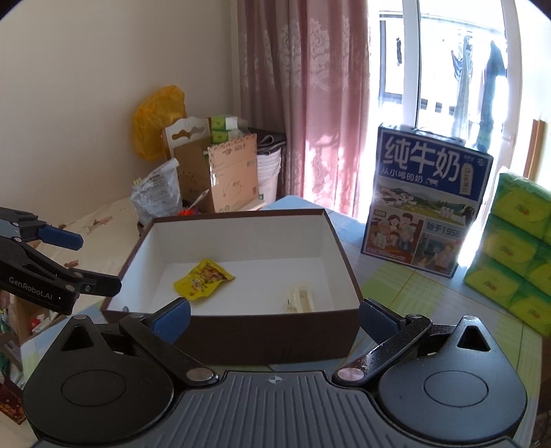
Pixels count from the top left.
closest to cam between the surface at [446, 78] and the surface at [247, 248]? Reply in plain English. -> Between the surface at [446, 78] and the surface at [247, 248], the one closer to the camera is the surface at [247, 248].
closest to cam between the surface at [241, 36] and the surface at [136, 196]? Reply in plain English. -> Between the surface at [241, 36] and the surface at [136, 196], the one closer to the camera is the surface at [136, 196].
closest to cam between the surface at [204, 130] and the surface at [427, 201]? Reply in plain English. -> Between the surface at [204, 130] and the surface at [427, 201], the one closer to the camera is the surface at [427, 201].
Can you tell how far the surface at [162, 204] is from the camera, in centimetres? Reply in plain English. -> Seen from the camera, the surface at [162, 204] lies at a depth of 118.1 centimeters.
